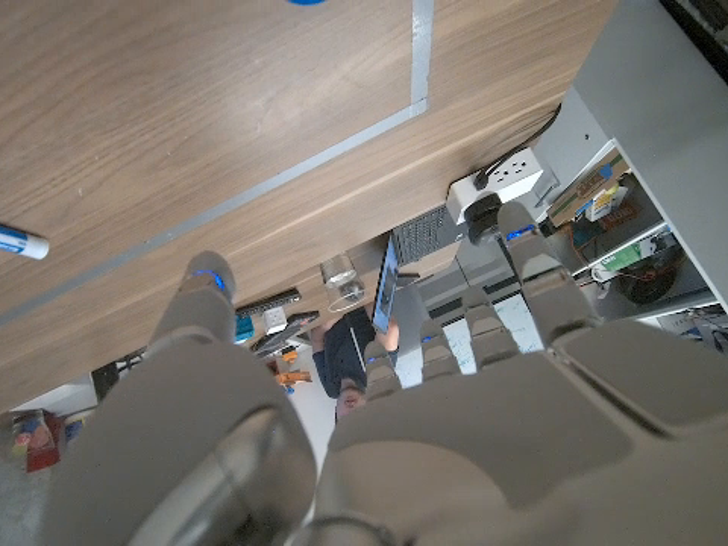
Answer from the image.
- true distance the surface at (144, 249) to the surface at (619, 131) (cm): 169.7
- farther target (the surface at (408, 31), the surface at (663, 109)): surface at (663, 109)
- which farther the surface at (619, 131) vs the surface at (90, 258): surface at (619, 131)
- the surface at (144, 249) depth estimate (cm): 39.1
